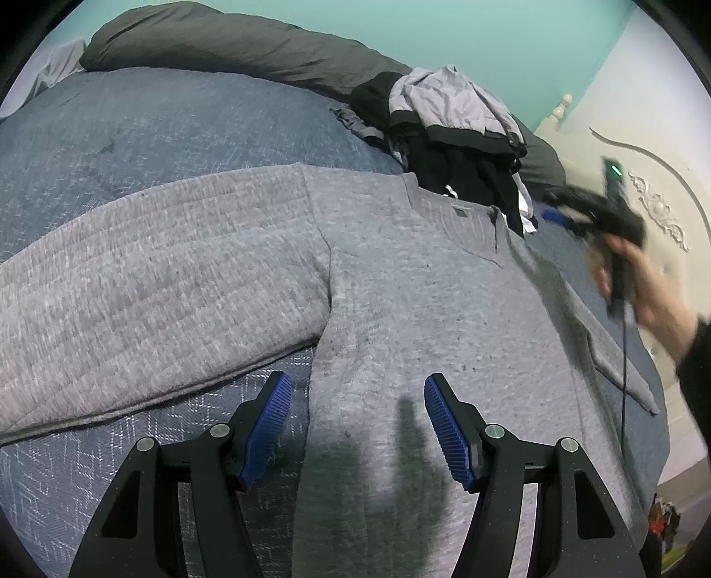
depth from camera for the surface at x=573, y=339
Around 330 millimeters.
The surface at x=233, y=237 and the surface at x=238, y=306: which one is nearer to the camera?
The surface at x=238, y=306.
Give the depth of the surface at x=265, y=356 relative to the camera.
Around 132 millimeters.
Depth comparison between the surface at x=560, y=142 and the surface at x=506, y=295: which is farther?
The surface at x=560, y=142.
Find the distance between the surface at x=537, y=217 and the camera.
Around 723 millimeters.
